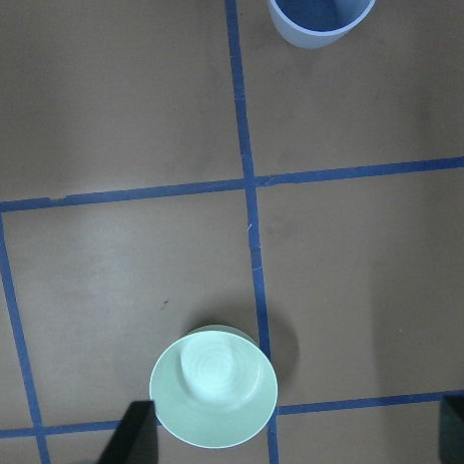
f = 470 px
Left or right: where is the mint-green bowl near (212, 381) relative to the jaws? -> Left, no doubt.
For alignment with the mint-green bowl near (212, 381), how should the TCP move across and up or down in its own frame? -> The gripper should go 0.061 meters to the left and 0.120 meters down.
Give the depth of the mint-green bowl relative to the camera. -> That's 0.474 meters.
